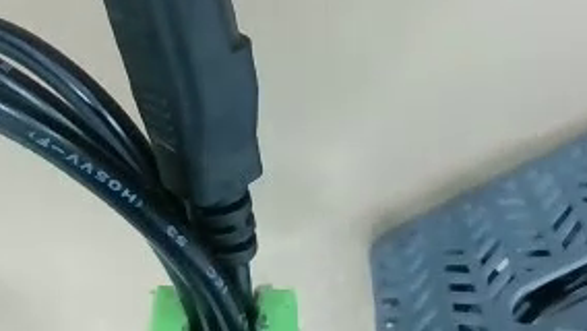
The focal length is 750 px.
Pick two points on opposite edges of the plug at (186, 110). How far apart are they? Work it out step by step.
Physical span ≈ 1.9 cm
Endpoints: (145, 123), (258, 88)
Apparent span = √((258 − 145)² + (123 − 88)²) = 118 px
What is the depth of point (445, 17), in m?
0.301
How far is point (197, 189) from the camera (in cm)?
12.1
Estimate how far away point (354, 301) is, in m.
0.377
